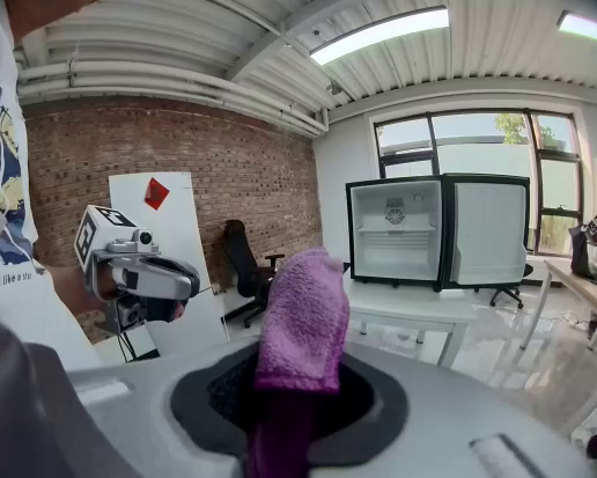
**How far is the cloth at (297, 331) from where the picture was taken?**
8 cm

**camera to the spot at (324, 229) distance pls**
334 cm

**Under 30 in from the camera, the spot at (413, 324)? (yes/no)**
Yes

